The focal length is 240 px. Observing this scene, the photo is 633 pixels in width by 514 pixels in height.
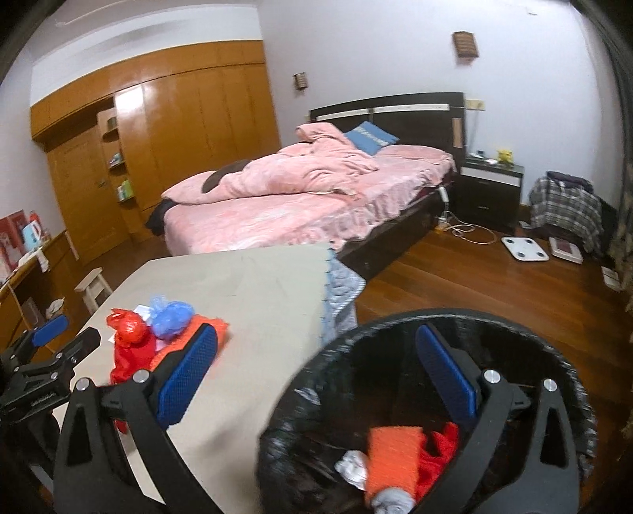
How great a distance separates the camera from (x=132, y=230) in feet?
8.437

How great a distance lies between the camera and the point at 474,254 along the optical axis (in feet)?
4.033

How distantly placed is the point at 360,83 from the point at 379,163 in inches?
51.09

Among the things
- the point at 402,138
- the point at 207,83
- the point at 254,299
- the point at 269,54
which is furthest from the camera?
the point at 269,54

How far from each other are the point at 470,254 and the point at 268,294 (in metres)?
1.293

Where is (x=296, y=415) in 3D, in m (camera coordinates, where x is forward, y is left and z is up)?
(0.182, 0.019, -0.138)

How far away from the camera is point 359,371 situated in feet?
0.852

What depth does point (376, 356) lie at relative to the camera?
26.9 centimetres

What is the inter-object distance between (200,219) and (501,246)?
1749 mm

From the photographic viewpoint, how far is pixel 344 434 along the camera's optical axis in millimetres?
234

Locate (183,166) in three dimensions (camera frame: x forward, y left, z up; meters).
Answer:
(2.639, 1.742, 1.209)

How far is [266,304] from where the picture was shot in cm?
37.9

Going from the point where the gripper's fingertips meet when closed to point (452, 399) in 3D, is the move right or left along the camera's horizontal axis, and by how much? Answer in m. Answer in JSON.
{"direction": "right", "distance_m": 0.046}

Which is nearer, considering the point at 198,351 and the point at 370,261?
the point at 198,351

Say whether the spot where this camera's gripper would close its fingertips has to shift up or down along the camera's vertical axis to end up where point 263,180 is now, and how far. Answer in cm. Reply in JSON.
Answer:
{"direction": "up", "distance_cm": 43.1}

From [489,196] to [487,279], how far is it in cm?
71.3

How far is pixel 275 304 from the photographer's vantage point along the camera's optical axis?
37.5 cm

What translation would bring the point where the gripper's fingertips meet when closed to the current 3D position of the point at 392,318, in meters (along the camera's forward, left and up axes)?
(0.155, -0.091, -0.036)

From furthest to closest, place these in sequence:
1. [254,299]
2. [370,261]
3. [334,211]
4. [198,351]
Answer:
[370,261], [334,211], [254,299], [198,351]

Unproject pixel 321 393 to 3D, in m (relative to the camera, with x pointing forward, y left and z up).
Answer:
(0.215, -0.004, -0.133)

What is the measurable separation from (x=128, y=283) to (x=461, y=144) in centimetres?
223.3

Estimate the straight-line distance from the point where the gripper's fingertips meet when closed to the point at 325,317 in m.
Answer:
0.248

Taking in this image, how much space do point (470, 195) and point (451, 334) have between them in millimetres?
1630

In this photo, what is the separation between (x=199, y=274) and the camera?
1.638 ft

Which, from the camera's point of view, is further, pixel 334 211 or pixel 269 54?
pixel 269 54

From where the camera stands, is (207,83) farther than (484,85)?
Yes

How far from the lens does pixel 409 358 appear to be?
274 mm
